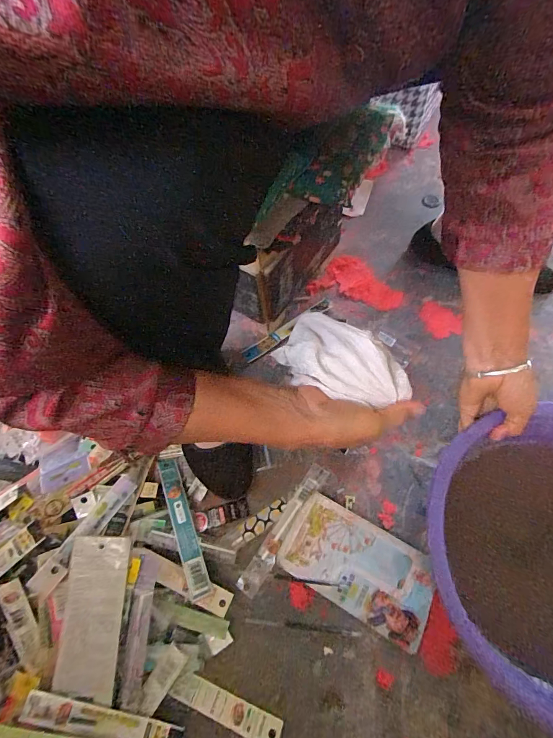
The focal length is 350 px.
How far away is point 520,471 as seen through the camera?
1.466 ft

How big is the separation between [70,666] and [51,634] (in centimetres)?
4.4

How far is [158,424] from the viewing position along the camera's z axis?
0.243 metres

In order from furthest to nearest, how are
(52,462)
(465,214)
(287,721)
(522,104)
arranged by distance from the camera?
(52,462)
(287,721)
(465,214)
(522,104)

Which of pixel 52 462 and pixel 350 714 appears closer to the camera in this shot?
pixel 350 714

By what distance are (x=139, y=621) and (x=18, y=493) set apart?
217 mm

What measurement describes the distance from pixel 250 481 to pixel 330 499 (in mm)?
108

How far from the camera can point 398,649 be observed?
1.276 ft

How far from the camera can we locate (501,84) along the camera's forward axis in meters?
0.220

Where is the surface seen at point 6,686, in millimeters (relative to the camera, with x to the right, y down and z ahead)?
(-289, 340, 373)

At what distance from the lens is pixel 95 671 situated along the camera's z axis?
1.193ft

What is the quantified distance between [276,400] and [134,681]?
0.345 metres

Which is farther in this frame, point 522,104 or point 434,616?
point 434,616

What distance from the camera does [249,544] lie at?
17.26 inches

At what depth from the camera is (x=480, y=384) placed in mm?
358

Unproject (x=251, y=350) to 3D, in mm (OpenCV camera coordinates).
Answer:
(-40, -29, 555)

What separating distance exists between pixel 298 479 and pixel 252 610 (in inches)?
6.25

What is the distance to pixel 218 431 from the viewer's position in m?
0.269

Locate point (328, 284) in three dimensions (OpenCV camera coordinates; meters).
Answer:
(0.090, -0.147, 0.604)

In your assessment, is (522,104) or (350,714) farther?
(350,714)

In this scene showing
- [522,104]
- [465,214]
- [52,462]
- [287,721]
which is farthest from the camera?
[52,462]

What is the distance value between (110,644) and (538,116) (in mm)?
589

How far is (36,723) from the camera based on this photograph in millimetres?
347
